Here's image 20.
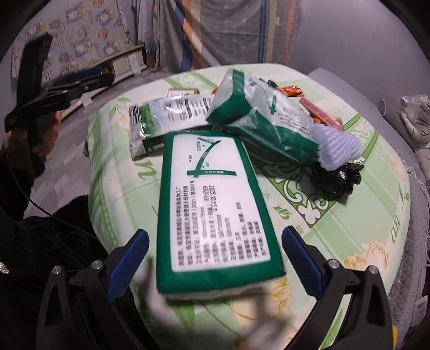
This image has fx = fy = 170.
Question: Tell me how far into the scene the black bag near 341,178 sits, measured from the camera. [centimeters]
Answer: 17.3 centimetres

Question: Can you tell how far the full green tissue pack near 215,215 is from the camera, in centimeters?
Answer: 11.0 centimetres

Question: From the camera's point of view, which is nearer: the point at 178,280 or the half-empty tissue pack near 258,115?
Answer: the point at 178,280

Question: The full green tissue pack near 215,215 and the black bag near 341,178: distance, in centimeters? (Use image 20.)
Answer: 18.2 centimetres

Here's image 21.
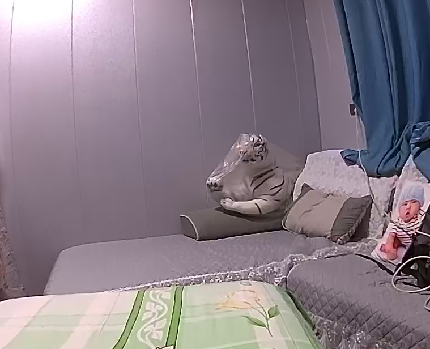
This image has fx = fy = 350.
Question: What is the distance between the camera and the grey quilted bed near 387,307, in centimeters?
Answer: 84.4 centimetres

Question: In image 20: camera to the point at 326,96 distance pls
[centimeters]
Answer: 39.0 centimetres

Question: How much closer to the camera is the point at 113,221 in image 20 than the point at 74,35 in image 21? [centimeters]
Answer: 184.4 centimetres

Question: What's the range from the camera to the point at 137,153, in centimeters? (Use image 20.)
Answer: 19.7 centimetres

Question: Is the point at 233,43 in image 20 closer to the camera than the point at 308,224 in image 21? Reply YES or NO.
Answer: YES

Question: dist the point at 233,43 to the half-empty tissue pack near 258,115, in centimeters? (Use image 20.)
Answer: 153.8 centimetres

